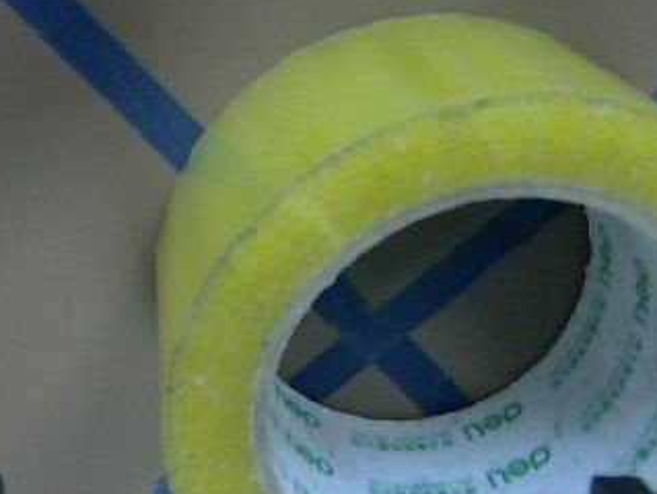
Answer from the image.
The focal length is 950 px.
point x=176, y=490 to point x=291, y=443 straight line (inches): 1.3
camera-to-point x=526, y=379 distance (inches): 9.0
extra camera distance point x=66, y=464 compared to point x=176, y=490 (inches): 2.0
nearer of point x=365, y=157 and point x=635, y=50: point x=365, y=157
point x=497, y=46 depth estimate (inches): 6.8
